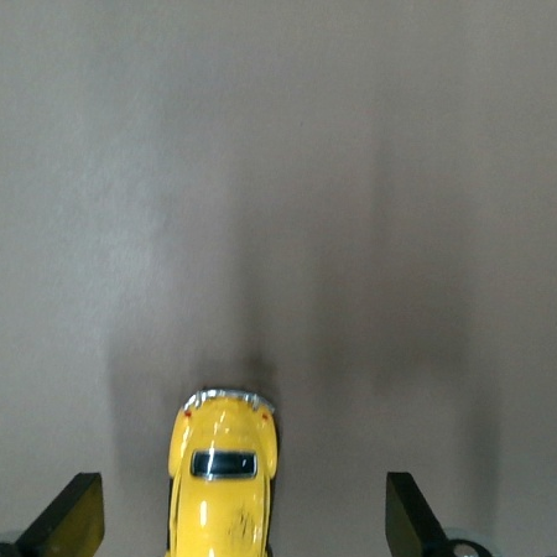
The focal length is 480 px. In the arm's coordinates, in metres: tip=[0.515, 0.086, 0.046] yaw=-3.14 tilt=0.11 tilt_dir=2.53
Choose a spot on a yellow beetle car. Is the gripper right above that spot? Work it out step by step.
Yellow beetle car: at (223, 501)
Where the gripper would land: (244, 449)
Gap right in the image ≈ -0.009 m
Gap up in the image ≈ -0.016 m
Image right, in the arm's axes = (cos(yaw), sin(yaw)) = (cos(-3.14), sin(-3.14)) = (-1.000, -0.002)
Image up, in the arm's axes = (-sin(yaw), cos(yaw)) = (0.002, -1.000)
Move = gap right × image right + gap up × image up = -0.009 × (-1.000, -0.002) + (-0.016) × (0.002, -1.000) = (0.009, 0.016) m
Target = tip + move = (0.515, 0.086) + (0.009, 0.016) = (0.524, 0.102) m
Distance to move = √(0.009² + 0.016²) = 0.018 m
Lined up (within 0.02 m)? 0.018 < 0.02, so yes
